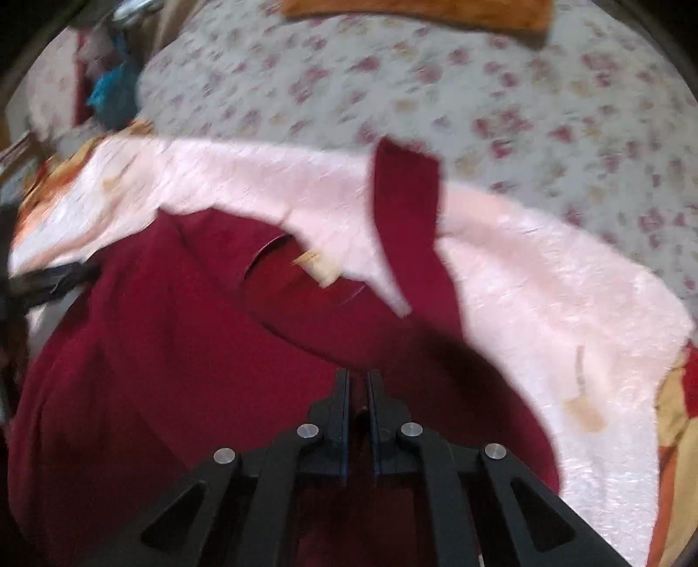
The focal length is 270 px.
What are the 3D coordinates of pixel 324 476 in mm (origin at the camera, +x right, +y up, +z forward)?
(-7, -46, 63)

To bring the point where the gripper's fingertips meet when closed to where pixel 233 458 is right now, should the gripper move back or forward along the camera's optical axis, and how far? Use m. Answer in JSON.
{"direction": "back", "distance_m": 0.067}

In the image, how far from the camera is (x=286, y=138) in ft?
0.981

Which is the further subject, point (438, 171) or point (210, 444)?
point (438, 171)

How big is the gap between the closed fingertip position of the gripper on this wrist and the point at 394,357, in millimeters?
61

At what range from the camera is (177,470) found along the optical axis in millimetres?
110

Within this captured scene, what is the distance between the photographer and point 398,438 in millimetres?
72

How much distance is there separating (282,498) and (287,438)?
2.2cm

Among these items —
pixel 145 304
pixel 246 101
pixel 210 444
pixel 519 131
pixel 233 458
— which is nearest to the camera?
pixel 233 458

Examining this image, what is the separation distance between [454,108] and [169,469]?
0.407 metres

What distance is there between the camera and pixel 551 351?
0.212 metres

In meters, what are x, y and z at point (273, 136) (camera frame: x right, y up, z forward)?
(-0.108, 0.239, 0.305)

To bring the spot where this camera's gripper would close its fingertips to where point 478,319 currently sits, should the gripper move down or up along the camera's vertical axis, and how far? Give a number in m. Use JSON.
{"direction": "up", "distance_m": 0.026}

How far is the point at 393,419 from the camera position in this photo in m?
0.083

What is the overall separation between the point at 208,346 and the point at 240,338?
0.083ft

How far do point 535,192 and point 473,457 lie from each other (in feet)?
0.926

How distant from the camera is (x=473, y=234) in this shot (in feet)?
0.775

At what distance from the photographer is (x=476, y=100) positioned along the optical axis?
0.687 feet

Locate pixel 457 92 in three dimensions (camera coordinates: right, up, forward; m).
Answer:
(0.121, 0.247, 0.214)

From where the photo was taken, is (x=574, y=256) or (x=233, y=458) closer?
(x=233, y=458)

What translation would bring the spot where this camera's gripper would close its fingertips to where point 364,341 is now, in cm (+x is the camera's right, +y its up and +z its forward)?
(0.8, 1.3, 6.3)

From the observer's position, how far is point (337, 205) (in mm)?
283

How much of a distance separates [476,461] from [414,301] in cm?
14.2

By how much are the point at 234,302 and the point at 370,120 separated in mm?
254

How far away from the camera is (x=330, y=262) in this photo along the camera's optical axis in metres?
0.243

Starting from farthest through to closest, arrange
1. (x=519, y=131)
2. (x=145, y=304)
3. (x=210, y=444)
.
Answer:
(x=519, y=131) > (x=145, y=304) > (x=210, y=444)

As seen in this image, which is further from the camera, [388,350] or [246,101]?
[246,101]
